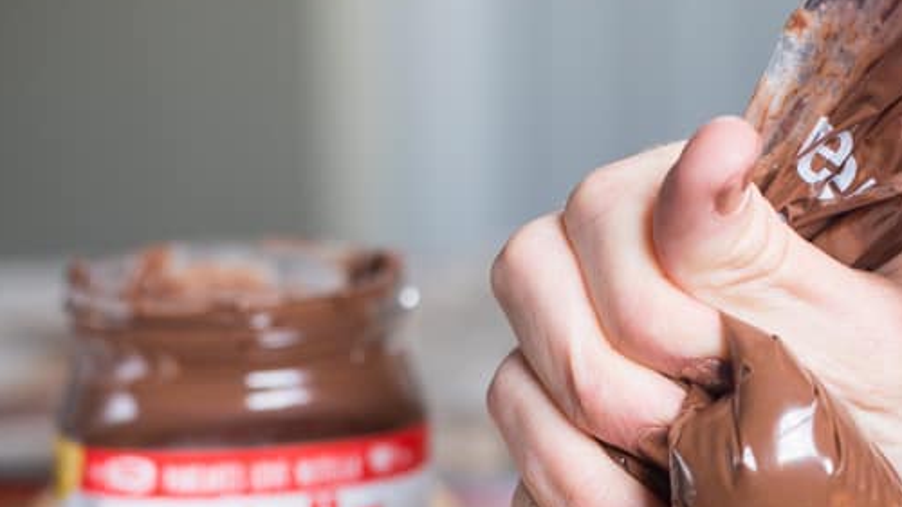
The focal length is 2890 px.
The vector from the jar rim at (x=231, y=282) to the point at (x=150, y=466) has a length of 69 mm.
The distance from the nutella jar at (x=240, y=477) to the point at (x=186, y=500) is 13 mm.
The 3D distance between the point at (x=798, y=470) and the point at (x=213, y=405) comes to 181 mm.
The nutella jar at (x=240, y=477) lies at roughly 619 mm from the camera.
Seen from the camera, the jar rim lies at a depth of 668 mm.
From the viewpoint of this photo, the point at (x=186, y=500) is 618 mm away.
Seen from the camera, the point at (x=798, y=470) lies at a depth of 484 mm.
